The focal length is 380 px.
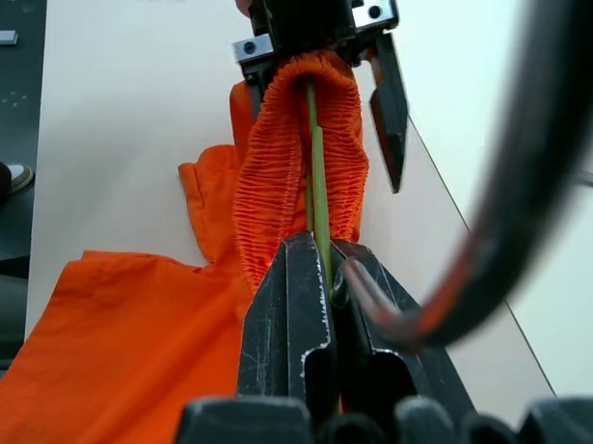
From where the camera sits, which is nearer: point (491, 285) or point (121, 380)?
point (491, 285)

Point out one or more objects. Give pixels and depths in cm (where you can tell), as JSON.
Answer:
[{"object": "shorts", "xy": [279, 174], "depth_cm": 14.0}, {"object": "wire hanger", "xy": [316, 174]}]

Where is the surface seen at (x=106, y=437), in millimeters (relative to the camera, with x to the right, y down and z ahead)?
(-114, 130, 226)

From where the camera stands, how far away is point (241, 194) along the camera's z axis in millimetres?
144

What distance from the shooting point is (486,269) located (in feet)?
0.206

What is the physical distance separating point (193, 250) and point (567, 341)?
0.333 m

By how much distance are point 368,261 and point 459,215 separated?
342 mm

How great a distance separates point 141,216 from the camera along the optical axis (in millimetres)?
331

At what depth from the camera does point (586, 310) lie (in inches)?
13.72

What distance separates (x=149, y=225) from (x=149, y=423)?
15.7cm

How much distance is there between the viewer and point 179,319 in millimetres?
277

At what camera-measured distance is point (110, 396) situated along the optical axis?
24.1 centimetres

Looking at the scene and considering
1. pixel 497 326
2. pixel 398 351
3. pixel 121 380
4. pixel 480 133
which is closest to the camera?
pixel 398 351

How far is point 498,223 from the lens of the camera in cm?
6.1

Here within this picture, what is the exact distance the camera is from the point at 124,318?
0.273 metres

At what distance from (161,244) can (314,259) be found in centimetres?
27.2

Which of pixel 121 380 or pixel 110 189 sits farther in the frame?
pixel 110 189

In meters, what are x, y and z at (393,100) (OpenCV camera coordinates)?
(0.048, -0.060, 0.189)
